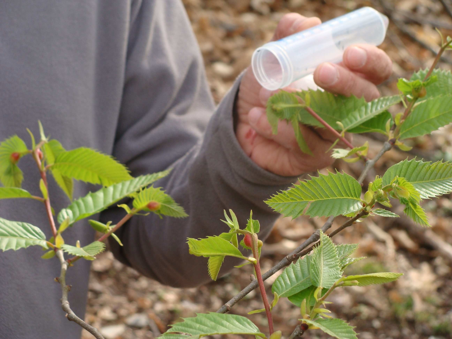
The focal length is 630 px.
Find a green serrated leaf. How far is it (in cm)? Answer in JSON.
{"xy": [106, 197], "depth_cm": 30.9}
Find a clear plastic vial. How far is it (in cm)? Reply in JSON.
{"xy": [316, 46], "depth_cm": 41.5}
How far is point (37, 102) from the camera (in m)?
0.471
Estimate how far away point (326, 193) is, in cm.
25.4
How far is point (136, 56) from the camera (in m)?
0.564
